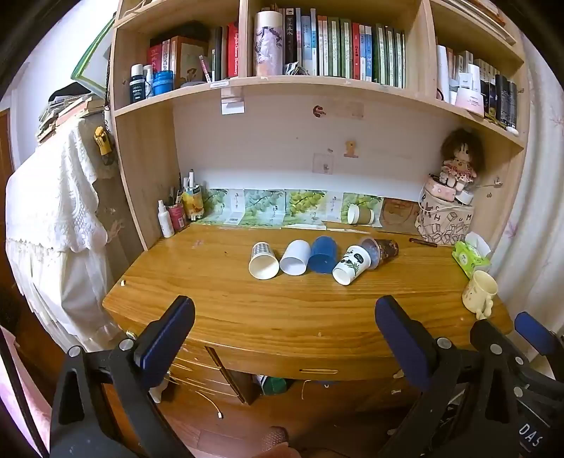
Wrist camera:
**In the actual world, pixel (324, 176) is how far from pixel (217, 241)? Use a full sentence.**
The distance separating pixel (324, 176) and pixel (217, 241) is roughly 42.6 centimetres.

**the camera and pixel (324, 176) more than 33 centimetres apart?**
yes

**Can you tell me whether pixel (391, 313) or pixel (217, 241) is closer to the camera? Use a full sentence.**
Of the two, pixel (391, 313) and pixel (217, 241), the one nearest the camera is pixel (391, 313).

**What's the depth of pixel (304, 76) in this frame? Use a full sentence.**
The camera sees pixel (304, 76) at a depth of 32.4 centimetres.

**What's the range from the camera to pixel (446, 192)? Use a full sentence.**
Pixel (446, 192) lies at roughly 57.3 centimetres from the camera.

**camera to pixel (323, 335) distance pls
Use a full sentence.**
Measured from the camera, pixel (323, 335) is 39.1 centimetres away.

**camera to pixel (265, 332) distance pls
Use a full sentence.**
Pixel (265, 332) lies at roughly 39.9 centimetres from the camera.

